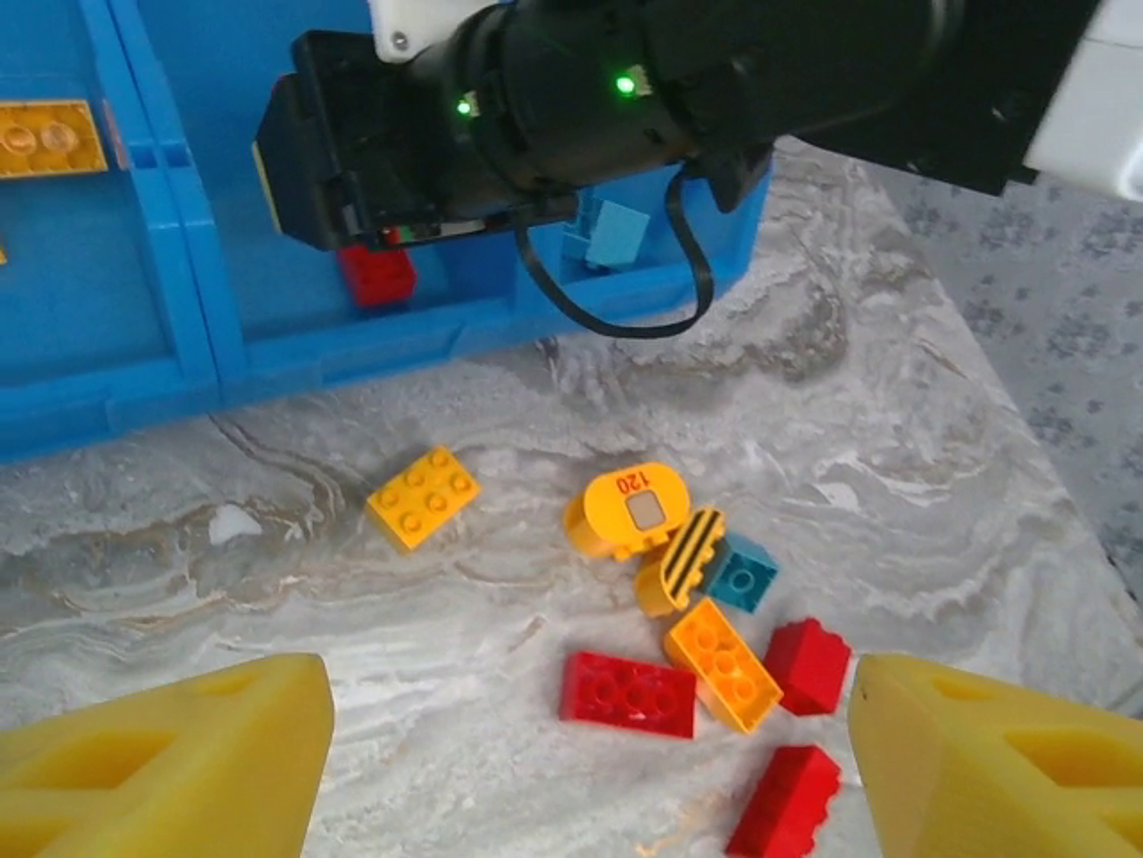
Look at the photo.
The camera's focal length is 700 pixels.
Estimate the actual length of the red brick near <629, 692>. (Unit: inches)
2.7

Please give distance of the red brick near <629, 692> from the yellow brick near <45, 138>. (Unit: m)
0.382

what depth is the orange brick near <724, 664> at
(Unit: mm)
367

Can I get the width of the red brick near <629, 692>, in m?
0.032

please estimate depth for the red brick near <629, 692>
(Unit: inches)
13.3

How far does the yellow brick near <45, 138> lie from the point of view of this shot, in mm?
327

